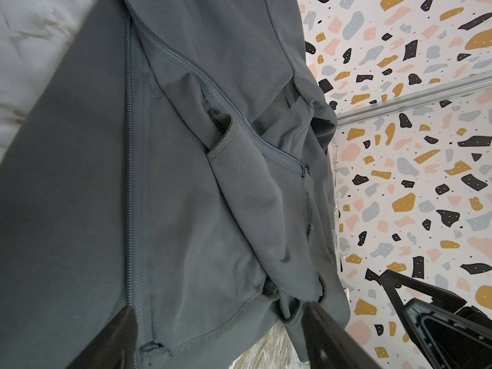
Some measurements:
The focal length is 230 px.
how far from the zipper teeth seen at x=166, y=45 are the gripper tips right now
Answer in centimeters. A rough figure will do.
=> 19 cm
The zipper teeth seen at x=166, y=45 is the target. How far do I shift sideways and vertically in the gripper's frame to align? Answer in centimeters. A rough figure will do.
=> 4 cm left, 10 cm up
